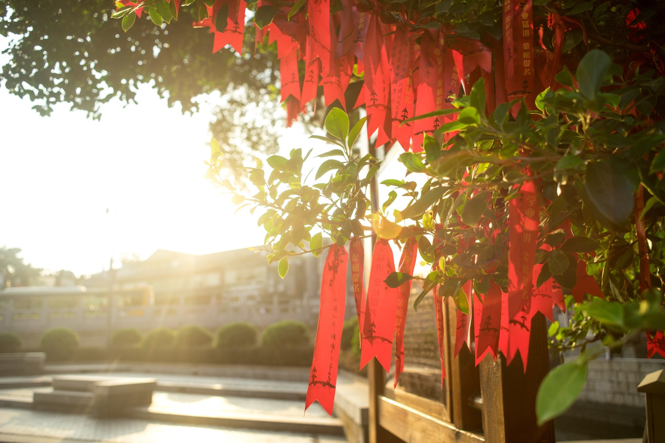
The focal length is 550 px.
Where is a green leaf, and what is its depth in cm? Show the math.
Location: (610, 190)
Endpoints: (599, 161), (623, 226)
Size in the image = √((623 − 599)² + (226 − 161)²) = 69 px
Real size ≈ 8.6 cm
Distance from the camera = focal length × real size / size in the image = 550 × 8.6 / 69 = 68.6 cm
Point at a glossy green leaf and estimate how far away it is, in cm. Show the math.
Location: (560, 390)
Endpoints: (538, 424), (584, 363)
Size in the image = √((584 − 538)² + (424 − 363)²) = 76 px
Real size ≈ 7.7 cm
Distance from the camera = focal length × real size / size in the image = 550 × 7.7 / 76 = 55.7 cm
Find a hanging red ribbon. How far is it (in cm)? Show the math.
Location: (328, 331)
Endpoints: (323, 408), (338, 247)
Size in the image = √((338 − 323)² + (408 − 247)²) = 162 px
Real size ≈ 30.2 cm
Distance from the camera = focal length × real size / size in the image = 550 × 30.2 / 162 = 102.5 cm
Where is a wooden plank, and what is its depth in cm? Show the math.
Location: (463, 380)
Endpoints: (451, 300), (469, 429)
Size in the image = √((469 − 451)² + (429 − 300)²) = 130 px
Real size ≈ 35.8 cm
Distance from the camera = focal length × real size / size in the image = 550 × 35.8 / 130 = 151.5 cm
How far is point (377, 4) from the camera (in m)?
1.11
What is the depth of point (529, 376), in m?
1.23
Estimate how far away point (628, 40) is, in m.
1.08
